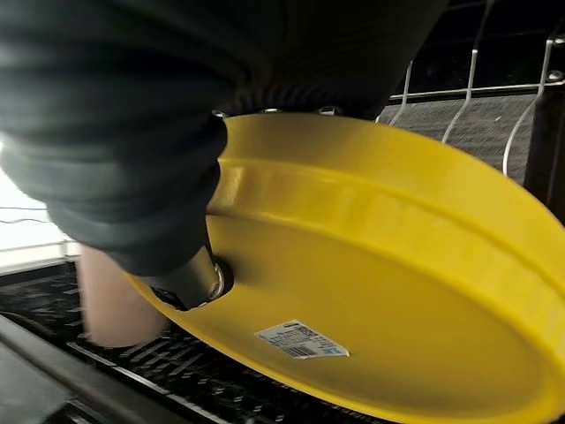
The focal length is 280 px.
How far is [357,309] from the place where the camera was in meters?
0.13

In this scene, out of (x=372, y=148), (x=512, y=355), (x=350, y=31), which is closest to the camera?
(x=350, y=31)

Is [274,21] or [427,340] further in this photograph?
[427,340]

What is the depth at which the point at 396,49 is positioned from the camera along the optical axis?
0.246 feet

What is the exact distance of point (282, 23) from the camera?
0.198ft

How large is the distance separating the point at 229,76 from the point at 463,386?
0.18 meters

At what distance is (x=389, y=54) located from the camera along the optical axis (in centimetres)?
7.6

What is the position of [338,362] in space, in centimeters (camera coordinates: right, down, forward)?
(4.4, 8.3, 17.1)

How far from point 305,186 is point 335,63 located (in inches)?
1.37

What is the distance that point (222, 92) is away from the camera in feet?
0.20

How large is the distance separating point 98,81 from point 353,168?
6.6 cm

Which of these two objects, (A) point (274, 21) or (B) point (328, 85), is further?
(B) point (328, 85)

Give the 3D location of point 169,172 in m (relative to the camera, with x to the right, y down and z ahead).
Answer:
(-0.022, -0.012, 0.063)

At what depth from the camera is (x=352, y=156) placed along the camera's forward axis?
8.6 cm

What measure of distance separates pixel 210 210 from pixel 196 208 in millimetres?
20

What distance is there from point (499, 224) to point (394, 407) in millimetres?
146

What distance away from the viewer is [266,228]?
11.6 centimetres

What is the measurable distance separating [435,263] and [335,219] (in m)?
0.03

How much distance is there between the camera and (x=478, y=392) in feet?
0.46

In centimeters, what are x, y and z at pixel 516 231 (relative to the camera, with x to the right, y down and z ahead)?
(7.8, 0.2, 8.6)

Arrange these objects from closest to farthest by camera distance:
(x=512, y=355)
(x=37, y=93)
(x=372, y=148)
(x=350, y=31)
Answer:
1. (x=37, y=93)
2. (x=350, y=31)
3. (x=372, y=148)
4. (x=512, y=355)

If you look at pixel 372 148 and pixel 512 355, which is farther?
pixel 512 355

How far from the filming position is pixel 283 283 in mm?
133
